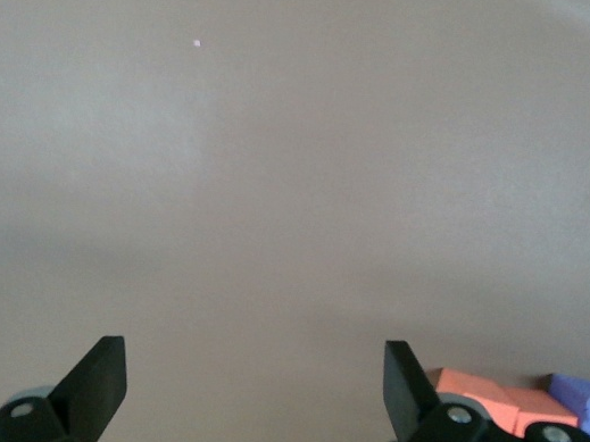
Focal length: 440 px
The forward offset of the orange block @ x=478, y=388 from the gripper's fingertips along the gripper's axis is 30.0 cm.
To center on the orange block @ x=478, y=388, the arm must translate right.
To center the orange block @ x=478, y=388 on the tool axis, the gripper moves 22.3 cm right and 17.4 cm down.
